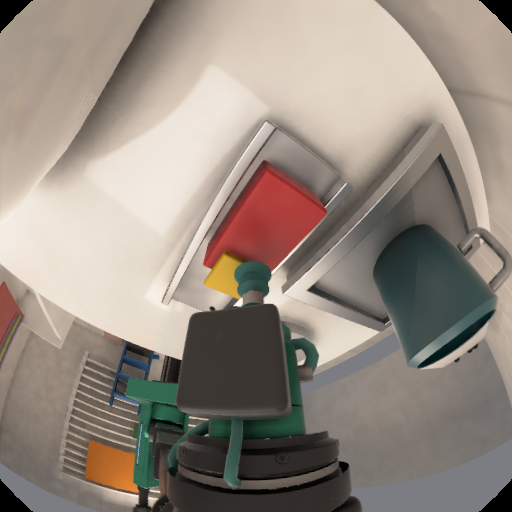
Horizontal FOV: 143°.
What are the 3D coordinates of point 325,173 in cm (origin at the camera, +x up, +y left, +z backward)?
(6.4, -5.4, -14.4)

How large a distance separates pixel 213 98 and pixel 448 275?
0.754ft

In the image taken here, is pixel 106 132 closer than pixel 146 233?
Yes

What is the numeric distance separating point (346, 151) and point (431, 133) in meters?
0.082

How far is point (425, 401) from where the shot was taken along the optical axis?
6.225ft

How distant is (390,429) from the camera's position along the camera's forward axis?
2.094m

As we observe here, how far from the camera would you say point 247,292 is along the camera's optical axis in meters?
0.118

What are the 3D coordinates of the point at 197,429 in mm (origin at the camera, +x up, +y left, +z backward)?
(-72, 24, -61)

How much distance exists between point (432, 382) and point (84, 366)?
5124 mm

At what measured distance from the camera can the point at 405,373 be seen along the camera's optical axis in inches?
98.92

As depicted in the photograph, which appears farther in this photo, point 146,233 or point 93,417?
point 93,417

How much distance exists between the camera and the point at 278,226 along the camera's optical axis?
0.138 m

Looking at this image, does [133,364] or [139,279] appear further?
[133,364]

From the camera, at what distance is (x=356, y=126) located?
12.7cm

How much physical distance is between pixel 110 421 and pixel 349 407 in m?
4.161

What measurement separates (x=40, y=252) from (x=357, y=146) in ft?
1.434

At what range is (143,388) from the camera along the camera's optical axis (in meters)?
0.648

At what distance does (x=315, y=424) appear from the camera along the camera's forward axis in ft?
11.265

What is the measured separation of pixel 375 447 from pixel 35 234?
4.689m

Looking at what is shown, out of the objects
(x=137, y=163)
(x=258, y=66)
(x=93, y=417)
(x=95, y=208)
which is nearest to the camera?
(x=258, y=66)

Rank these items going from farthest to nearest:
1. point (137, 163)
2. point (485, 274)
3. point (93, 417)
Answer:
point (93, 417), point (485, 274), point (137, 163)

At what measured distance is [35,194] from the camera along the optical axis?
0.452 ft

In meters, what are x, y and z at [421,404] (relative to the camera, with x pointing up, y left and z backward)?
(-2.443, -2.723, -1.926)
